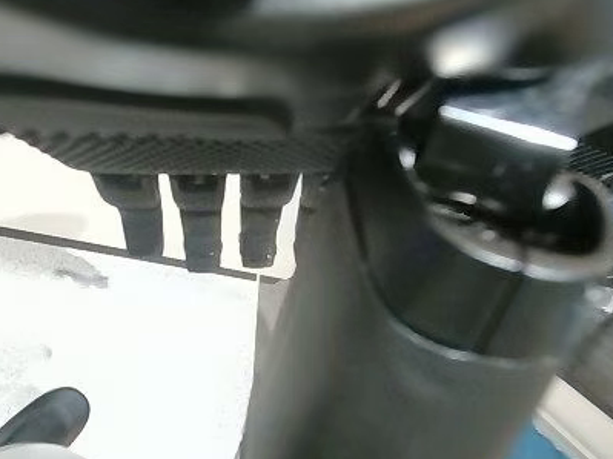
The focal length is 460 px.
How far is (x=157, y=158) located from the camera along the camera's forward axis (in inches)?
2.94

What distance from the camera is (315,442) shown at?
64mm

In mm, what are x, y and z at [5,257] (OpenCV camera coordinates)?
(-413, 36, 608)

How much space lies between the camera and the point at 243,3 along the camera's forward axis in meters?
0.048

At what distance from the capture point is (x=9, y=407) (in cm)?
55.8

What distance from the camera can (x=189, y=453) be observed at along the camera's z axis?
0.635 meters

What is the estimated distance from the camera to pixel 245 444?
7.8cm

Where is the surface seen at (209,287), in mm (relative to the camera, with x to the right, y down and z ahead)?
(-154, 93, 726)

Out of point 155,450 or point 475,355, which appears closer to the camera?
point 475,355

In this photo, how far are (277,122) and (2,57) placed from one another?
31 mm

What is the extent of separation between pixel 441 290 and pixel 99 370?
0.671m

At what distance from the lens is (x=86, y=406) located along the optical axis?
1.927 ft

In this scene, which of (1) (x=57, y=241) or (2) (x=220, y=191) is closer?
(2) (x=220, y=191)

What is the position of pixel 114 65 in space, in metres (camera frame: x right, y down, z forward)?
(-0.021, -0.017, 0.052)

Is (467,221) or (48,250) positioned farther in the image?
(48,250)

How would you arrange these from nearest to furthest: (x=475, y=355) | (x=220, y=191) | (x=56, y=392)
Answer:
1. (x=475, y=355)
2. (x=220, y=191)
3. (x=56, y=392)

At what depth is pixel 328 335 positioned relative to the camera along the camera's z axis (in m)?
0.058

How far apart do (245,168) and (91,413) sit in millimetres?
650

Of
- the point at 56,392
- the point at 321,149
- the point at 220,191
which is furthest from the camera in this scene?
the point at 56,392

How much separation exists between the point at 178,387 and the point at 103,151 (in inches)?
25.80

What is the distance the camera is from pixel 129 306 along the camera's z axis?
2.165ft
